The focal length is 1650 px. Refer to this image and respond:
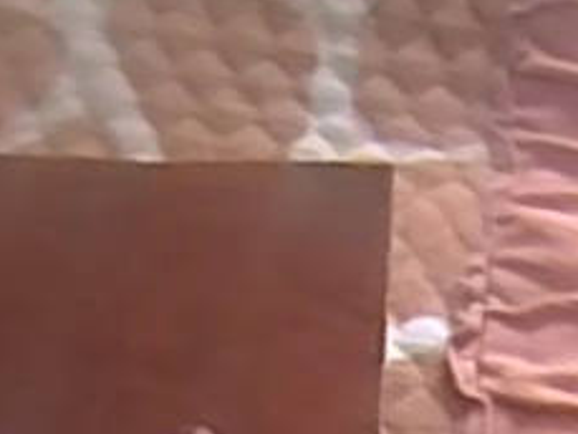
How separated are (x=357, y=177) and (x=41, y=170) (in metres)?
0.113

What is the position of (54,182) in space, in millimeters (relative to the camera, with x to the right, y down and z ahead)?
(-81, -12, 572)

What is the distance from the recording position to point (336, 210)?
54.0 centimetres

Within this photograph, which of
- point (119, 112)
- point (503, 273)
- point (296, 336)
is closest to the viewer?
point (296, 336)

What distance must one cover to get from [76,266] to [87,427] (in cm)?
5.8

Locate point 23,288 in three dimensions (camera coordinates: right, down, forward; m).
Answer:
(-0.088, 0.024, 0.556)

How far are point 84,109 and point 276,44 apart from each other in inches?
3.21

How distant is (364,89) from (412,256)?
0.094m

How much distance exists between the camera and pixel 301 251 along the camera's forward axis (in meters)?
0.539

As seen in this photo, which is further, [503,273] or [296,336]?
[503,273]

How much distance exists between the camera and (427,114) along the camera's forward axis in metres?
0.647

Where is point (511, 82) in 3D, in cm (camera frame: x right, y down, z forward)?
(8.8, -5.3, 64.8)

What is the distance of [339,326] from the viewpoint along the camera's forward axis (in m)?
0.527

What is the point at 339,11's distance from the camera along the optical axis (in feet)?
2.188

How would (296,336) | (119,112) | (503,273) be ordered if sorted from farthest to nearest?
(119,112) → (503,273) → (296,336)

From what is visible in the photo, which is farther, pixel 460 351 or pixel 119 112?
pixel 119 112

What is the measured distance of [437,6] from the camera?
26.00 inches

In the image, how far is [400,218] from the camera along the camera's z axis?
0.605 m

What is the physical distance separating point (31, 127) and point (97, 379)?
0.143 m

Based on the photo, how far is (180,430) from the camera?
1.709ft

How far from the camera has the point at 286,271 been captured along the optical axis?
538 millimetres

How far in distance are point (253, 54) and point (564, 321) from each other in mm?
179
